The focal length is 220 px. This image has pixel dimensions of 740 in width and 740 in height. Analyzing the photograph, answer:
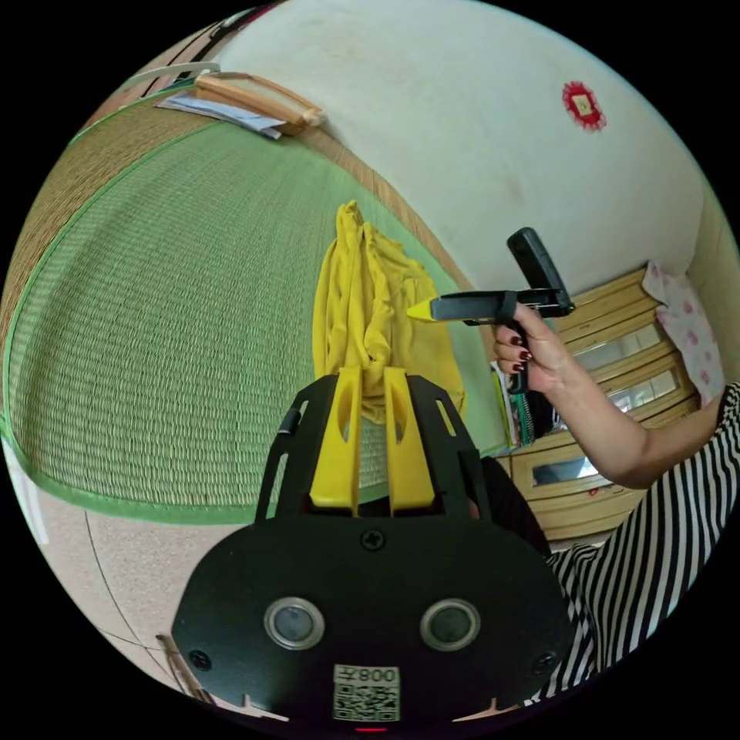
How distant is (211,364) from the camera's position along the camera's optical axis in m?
0.18

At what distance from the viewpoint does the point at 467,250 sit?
1193 millimetres

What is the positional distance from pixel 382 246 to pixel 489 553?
562mm

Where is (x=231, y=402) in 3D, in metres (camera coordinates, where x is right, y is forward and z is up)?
(-0.135, 0.183, -0.024)

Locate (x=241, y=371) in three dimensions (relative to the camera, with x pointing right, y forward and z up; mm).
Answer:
(-134, 200, 7)

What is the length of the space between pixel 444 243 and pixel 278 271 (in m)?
1.28

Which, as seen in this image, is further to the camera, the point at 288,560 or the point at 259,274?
the point at 259,274

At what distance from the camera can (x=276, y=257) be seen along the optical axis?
27.4 centimetres

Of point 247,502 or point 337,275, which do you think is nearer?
point 247,502

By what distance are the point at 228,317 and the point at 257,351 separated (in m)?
0.05

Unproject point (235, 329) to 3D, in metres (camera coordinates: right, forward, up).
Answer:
(-0.148, 0.205, 0.052)

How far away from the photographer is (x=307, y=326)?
0.29m

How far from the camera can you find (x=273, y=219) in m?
0.28

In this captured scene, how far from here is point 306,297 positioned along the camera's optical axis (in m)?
0.30

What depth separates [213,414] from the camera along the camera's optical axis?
166mm

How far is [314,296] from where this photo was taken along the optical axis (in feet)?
1.03

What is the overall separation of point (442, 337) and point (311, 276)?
375 millimetres

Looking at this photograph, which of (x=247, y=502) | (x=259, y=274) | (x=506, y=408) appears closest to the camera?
(x=247, y=502)

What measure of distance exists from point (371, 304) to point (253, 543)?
346 millimetres

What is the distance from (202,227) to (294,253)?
0.497 ft

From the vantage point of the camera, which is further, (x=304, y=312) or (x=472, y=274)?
(x=472, y=274)

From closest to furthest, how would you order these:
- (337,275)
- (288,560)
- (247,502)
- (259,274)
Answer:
(288,560), (247,502), (259,274), (337,275)

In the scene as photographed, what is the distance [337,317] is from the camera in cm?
29.8
